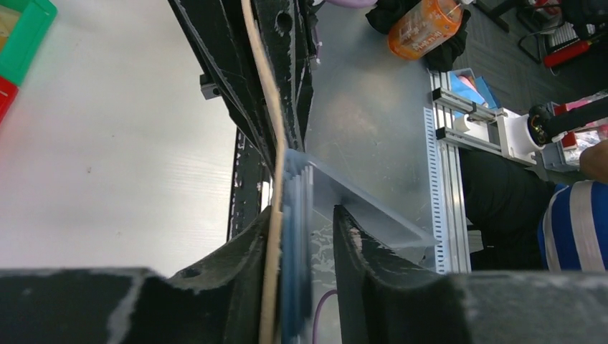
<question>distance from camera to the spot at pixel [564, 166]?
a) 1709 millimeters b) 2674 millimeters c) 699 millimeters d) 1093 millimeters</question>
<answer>b</answer>
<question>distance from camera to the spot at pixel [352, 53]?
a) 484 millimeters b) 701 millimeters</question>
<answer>b</answer>
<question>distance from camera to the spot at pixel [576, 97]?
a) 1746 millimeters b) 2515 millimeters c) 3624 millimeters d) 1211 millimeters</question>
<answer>c</answer>
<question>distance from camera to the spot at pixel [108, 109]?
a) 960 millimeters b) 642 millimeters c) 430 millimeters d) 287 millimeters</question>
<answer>c</answer>
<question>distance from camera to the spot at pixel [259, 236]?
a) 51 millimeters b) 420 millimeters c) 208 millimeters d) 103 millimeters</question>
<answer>d</answer>
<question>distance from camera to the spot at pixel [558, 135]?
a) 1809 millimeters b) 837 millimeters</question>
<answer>b</answer>
